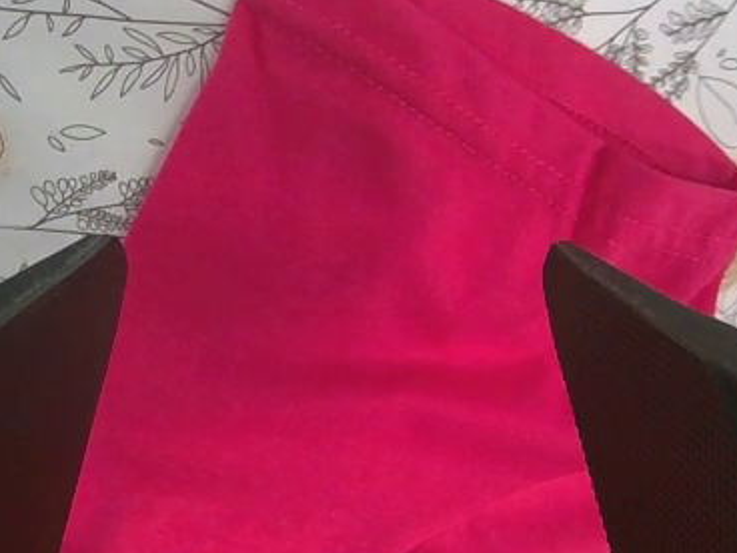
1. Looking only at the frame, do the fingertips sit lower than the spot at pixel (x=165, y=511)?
No.
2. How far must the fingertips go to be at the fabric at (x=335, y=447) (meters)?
Close to 0.083 m.
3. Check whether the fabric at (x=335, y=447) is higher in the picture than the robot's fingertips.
No.
